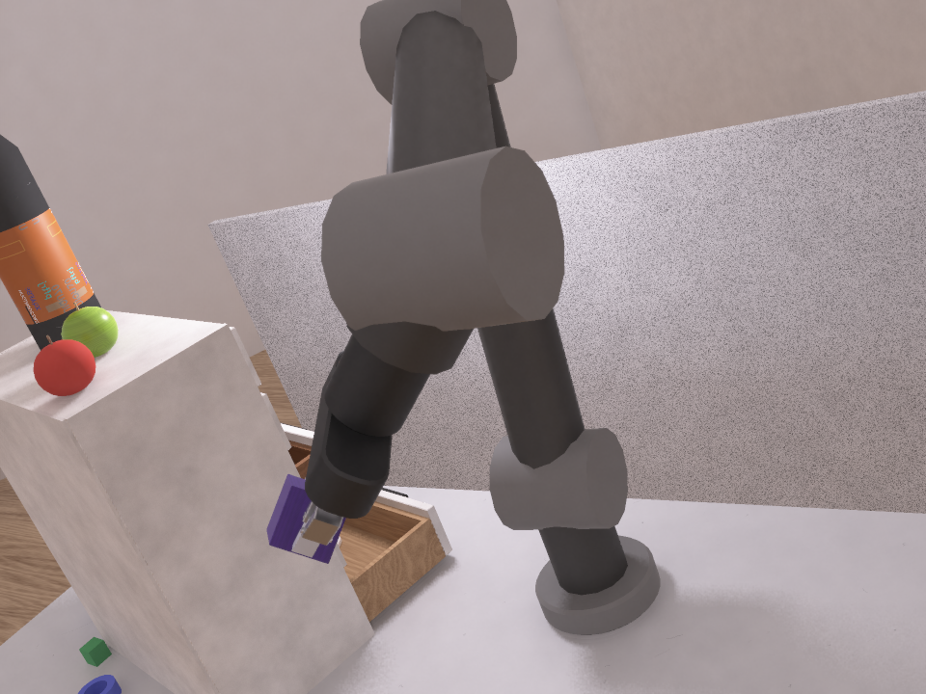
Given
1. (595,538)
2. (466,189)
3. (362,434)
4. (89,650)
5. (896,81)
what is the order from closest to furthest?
(466,189)
(362,434)
(595,538)
(89,650)
(896,81)

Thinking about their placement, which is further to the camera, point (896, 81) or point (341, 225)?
point (896, 81)

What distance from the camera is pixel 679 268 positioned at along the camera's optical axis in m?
1.449

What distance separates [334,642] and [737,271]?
707mm

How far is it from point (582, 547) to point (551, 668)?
5.22 inches

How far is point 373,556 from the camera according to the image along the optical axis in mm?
1419

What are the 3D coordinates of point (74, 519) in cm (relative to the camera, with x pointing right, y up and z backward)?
(-44.6, -19.8, -120.5)

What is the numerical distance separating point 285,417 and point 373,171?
4.336 feet

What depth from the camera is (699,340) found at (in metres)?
1.491

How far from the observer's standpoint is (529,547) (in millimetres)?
1332

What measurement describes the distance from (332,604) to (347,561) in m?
0.196

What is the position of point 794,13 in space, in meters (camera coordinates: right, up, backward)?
(1.095, 1.102, -3.466)

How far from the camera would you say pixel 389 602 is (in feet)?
4.295

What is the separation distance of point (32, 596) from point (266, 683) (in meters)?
2.306

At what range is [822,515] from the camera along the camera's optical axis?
1.190 metres

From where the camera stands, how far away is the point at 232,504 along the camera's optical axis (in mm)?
1141

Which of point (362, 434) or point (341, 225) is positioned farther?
point (362, 434)

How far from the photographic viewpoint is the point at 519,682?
3.652ft

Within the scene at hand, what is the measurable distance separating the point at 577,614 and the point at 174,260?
137.31 inches

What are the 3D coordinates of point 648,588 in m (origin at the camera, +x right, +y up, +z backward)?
(0.202, -0.263, -1.143)

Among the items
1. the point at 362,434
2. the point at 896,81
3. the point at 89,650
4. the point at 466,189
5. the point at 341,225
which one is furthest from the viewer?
the point at 896,81

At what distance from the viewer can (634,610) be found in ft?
3.713

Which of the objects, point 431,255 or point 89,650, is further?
point 89,650
